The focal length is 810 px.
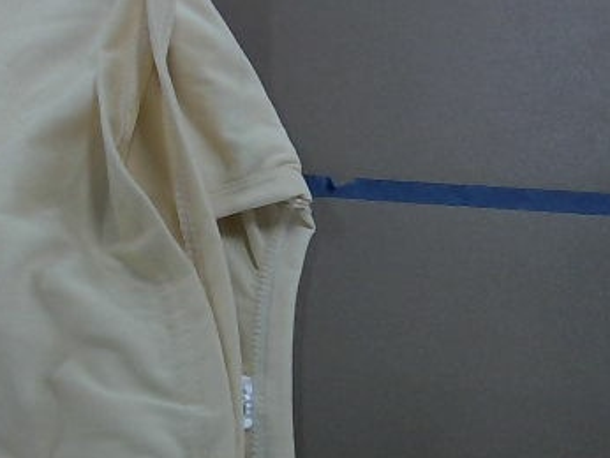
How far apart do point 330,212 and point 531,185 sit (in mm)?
84

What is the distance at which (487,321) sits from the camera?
32.1 centimetres

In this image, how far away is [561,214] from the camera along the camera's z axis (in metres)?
0.337

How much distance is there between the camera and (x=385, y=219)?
34.2 cm

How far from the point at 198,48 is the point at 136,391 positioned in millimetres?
161

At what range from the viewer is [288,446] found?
1.003ft

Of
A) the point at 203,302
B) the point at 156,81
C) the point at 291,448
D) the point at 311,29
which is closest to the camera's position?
the point at 291,448

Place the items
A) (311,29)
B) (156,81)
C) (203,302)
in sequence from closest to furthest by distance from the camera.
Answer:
(203,302), (156,81), (311,29)

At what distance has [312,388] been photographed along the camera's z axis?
1.038 feet

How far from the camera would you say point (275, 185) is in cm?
34.1

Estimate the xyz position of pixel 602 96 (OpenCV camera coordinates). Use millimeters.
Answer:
(129, -58, 357)

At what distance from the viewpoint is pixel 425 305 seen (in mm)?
326

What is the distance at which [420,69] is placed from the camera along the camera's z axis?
36.9 cm

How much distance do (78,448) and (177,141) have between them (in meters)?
0.131

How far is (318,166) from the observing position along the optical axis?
356mm

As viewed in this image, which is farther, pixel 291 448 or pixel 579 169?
pixel 579 169

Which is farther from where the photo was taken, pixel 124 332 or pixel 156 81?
pixel 156 81

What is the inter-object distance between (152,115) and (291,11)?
0.089 metres

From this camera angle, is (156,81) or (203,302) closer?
(203,302)

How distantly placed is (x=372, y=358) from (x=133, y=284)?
10.4 centimetres

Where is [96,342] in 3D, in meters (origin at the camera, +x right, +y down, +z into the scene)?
(-0.083, 0.045, 0.322)

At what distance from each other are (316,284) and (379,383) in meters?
0.048

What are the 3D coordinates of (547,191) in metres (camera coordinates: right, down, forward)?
(0.101, -0.016, 0.341)
